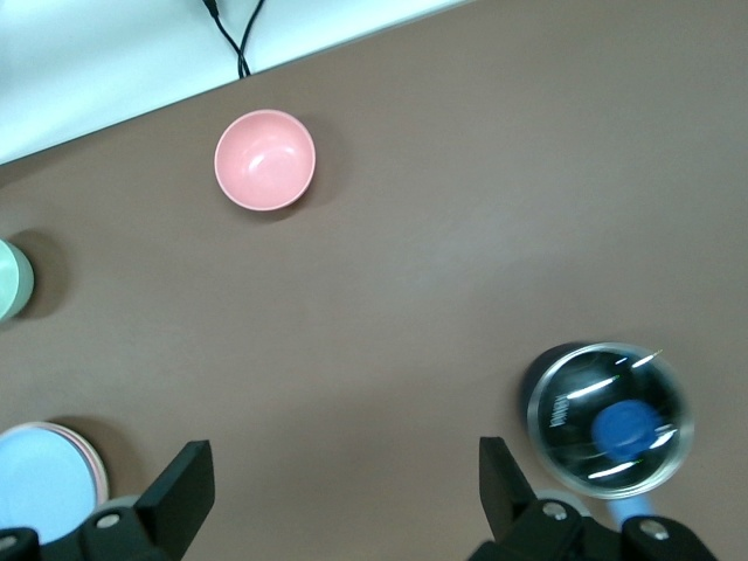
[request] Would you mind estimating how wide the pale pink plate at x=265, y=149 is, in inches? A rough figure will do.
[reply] 5 inches
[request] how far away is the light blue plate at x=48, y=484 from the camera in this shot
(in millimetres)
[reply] 614 millimetres
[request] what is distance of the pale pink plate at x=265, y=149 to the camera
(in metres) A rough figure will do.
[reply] 0.63 metres
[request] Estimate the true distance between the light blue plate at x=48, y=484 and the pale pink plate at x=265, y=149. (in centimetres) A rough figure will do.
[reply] 55 centimetres
